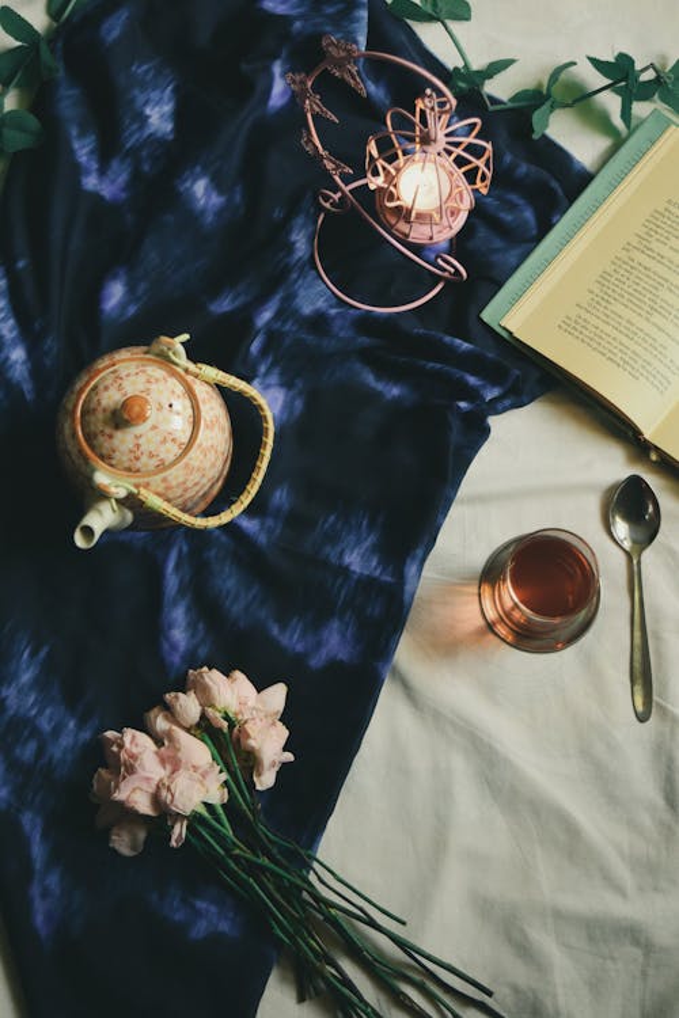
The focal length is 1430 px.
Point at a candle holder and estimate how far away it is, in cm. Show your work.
Location: (401, 171)
Edges: (330, 35), (447, 283)
Apparent size = √((447 − 330)² + (283 − 35)²) = 274 px
Real size ≈ 16.0 cm
Depth = focal length × real size ÷ apparent size = 1430 × 16.0 ÷ 274 = 83.5 cm
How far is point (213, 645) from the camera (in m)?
0.819
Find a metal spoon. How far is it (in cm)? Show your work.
Location: (633, 542)
Edges: (633, 474), (644, 718)
Apparent size = √((644 − 633)² + (718 − 474)²) = 244 px
Real size ≈ 14.6 cm
Depth = focal length × real size ÷ apparent size = 1430 × 14.6 ÷ 244 = 85.6 cm
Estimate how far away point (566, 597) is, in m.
0.812
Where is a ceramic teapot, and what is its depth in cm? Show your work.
Location: (152, 440)
Edges: (68, 475), (258, 394)
Apparent size = √((258 − 68)² + (475 − 394)²) = 207 px
Real size ≈ 10.8 cm
Depth = focal length × real size ÷ apparent size = 1430 × 10.8 ÷ 207 = 74.6 cm
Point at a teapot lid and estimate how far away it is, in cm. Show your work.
Location: (137, 414)
Edges: (75, 417), (198, 411)
Apparent size = √((198 − 75)² + (417 − 411)²) = 123 px
Real size ≈ 6.4 cm
Depth = focal length × real size ÷ apparent size = 1430 × 6.4 ÷ 123 = 74.4 cm
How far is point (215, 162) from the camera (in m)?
0.878
